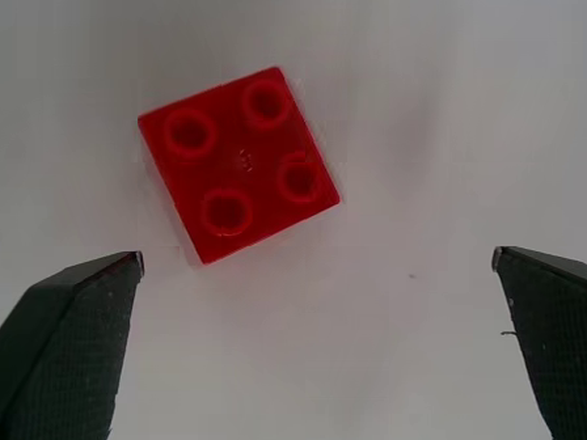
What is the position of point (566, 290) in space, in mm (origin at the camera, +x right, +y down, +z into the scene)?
(42, 11, 79)

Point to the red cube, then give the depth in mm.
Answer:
(237,164), 113 mm

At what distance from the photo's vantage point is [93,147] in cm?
12.8

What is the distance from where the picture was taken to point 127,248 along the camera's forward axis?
0.404 feet

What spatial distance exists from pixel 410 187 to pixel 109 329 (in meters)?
0.098

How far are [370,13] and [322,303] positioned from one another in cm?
8.9

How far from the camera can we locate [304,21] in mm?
152

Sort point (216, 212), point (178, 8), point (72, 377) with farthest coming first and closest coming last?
point (178, 8) → point (216, 212) → point (72, 377)

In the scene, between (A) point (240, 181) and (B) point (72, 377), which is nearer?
(B) point (72, 377)

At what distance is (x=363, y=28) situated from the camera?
0.157 meters

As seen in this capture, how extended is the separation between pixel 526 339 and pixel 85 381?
74 millimetres

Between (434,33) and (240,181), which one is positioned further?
(434,33)

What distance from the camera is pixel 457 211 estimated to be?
156 millimetres

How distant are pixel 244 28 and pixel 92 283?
0.094 m

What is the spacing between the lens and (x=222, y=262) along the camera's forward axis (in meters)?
0.127

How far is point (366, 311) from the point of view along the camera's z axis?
0.473 ft

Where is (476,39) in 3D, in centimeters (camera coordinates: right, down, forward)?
(6.0, -5.9, 16.8)

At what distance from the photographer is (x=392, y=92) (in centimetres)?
15.6
